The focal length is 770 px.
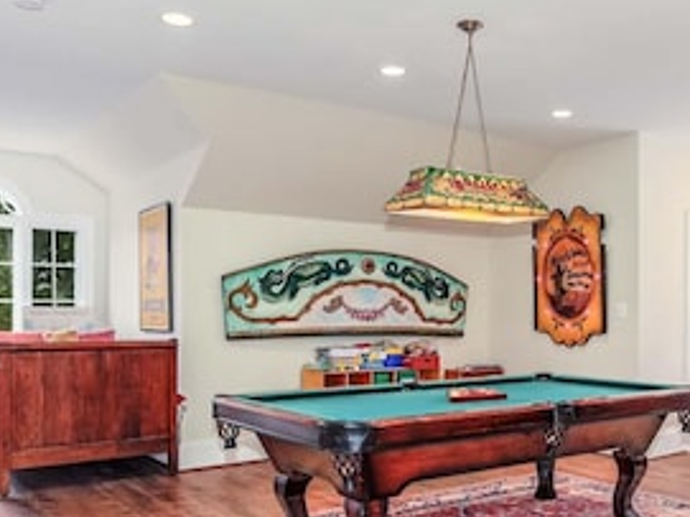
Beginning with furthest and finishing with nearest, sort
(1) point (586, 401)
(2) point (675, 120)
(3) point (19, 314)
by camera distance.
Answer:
(3) point (19, 314) → (2) point (675, 120) → (1) point (586, 401)

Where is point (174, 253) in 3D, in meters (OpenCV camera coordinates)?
(-1.31, -0.02, 6.43)

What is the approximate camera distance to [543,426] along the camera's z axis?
3432 millimetres

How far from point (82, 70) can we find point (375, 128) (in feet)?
6.76

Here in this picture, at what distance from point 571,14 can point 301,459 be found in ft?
8.35

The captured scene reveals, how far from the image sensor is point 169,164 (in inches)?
259

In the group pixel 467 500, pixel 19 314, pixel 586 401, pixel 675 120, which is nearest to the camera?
pixel 586 401

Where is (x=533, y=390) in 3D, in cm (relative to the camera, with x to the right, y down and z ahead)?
(106, 74, 415)

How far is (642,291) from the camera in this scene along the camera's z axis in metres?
5.96

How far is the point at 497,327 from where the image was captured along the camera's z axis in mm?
7624

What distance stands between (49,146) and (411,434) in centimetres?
564

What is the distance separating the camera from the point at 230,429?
13.0ft

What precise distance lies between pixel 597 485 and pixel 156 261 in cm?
402

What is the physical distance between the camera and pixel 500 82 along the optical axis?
5043 mm

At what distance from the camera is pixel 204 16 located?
4.22 meters

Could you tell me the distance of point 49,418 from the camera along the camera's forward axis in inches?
219

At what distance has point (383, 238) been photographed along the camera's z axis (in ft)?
24.1

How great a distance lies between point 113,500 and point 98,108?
2.85m

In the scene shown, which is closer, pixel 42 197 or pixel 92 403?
pixel 92 403

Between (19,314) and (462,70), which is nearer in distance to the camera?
(462,70)

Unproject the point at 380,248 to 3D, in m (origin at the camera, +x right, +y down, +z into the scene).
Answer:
(0.37, -0.08, 7.32)

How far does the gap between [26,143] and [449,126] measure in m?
3.85
